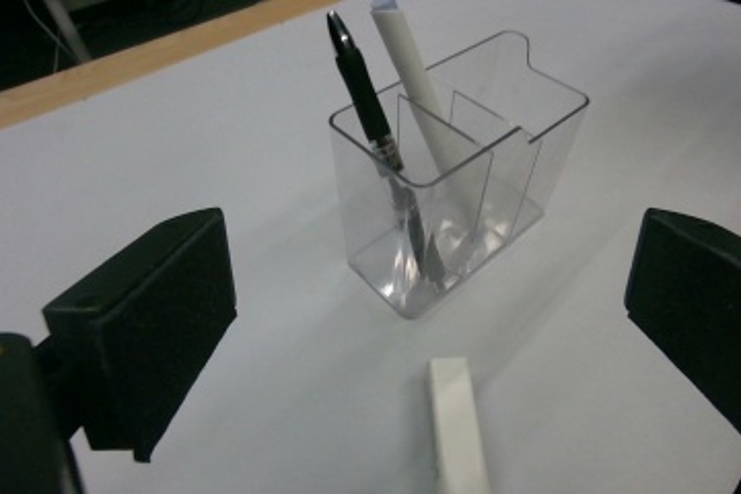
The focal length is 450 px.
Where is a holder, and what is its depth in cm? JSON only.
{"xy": [433, 215], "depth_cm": 18.2}
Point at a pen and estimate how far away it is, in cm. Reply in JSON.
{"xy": [348, 56], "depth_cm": 18.2}
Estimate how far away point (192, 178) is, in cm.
31.5
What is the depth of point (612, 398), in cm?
21.9
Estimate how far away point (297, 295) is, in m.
0.255
